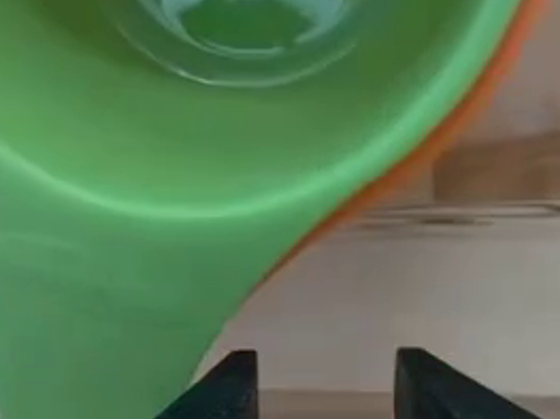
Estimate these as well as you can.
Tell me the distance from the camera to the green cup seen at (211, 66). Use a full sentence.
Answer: The depth at the green cup seen at (211, 66) is 12.7 centimetres.
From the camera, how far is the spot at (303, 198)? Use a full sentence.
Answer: From the viewpoint of this photo, the spot at (303, 198) is 7.9 centimetres away.
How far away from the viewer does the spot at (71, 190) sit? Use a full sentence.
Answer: The camera sees the spot at (71, 190) at a depth of 8.4 centimetres.
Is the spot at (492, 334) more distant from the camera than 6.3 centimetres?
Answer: Yes.
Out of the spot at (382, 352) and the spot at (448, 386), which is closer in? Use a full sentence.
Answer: In the depth comparison of the spot at (382, 352) and the spot at (448, 386), the closer one is the spot at (448, 386).
